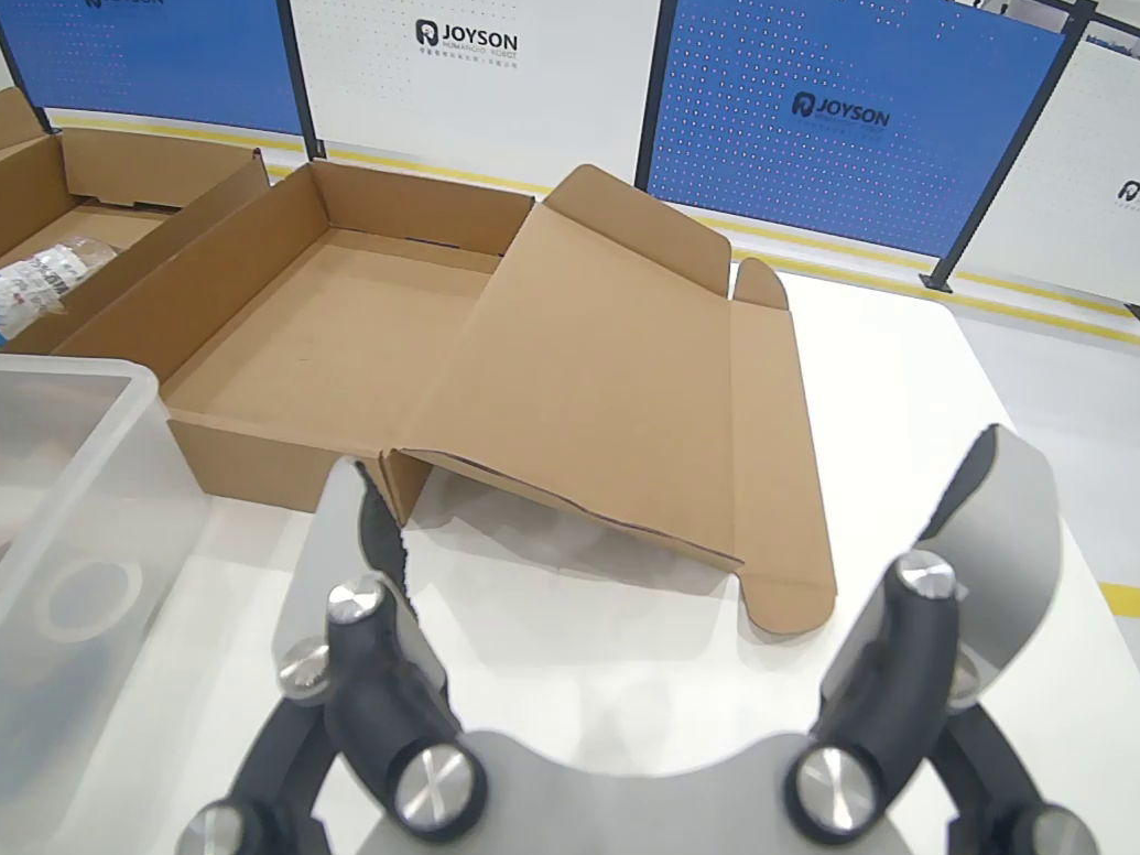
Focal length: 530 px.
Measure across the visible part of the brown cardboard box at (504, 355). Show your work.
Actual size ≈ 47.9 cm
Opposite edges: (158, 269), (809, 431)
Size in pixels = √((809 − 158)² + (431 − 269)²) = 671 px
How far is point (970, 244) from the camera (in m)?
2.373
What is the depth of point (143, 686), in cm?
22.9
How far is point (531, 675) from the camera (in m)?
0.264
